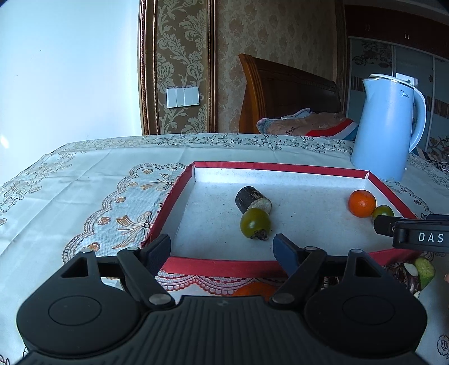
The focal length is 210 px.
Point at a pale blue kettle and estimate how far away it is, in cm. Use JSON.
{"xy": [384, 143], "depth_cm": 34.2}
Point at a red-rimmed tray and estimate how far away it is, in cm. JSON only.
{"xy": [200, 216], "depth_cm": 26.2}
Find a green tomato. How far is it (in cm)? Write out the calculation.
Pixel: (254, 222)
Endpoints: (240, 221), (270, 225)
Span in pixels = sqrt((270 - 240)^2 + (225 - 221)^2) = 30 px
Physical span: about 3.2 cm
Distance from the camera = focal length * physical span / span in pixels = 210 * 3.2 / 30 = 22.4 cm
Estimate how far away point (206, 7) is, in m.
0.776
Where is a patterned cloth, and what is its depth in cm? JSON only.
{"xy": [97, 195], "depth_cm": 29.6}
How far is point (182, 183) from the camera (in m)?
0.289
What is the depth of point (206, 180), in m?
0.340
